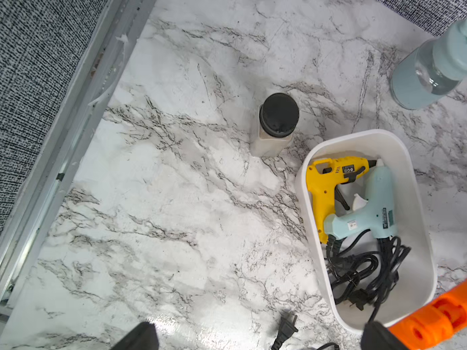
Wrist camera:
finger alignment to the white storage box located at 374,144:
right by 16.8 centimeters / up by 1.6 centimeters
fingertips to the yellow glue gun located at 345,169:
28.2 centimeters
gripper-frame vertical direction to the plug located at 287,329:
down
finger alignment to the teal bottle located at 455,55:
right by 25.1 centimeters / up by 11.9 centimeters
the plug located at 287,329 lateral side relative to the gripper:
right
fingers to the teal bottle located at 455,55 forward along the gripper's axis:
27.1 centimeters
